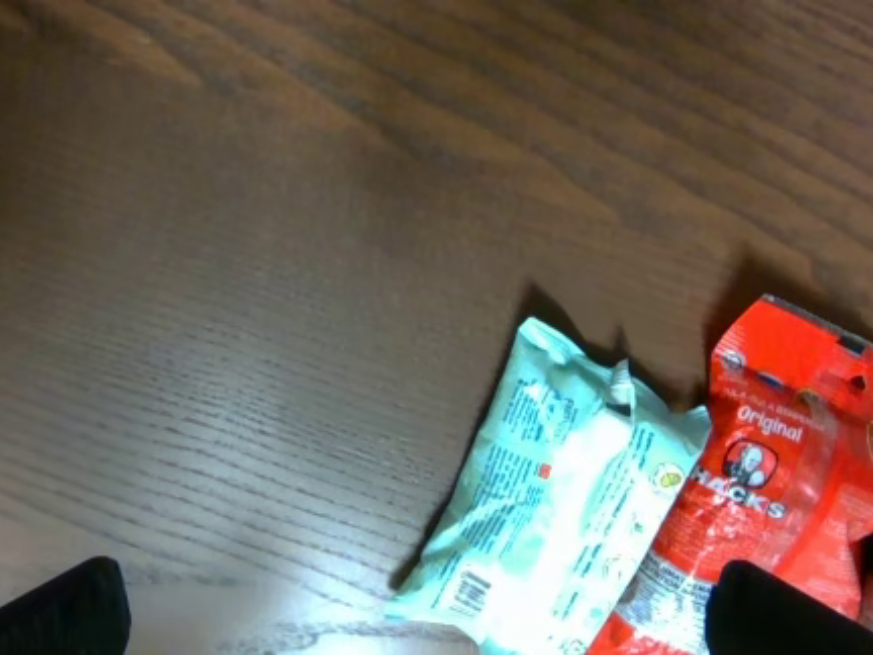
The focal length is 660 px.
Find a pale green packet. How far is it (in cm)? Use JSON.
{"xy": [585, 453], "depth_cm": 23.7}
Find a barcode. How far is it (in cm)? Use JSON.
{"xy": [473, 587], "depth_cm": 25.1}
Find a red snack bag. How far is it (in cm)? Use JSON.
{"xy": [845, 435], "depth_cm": 23.7}
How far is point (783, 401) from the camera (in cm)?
23.8
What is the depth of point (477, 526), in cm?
24.8
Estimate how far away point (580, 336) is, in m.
0.256
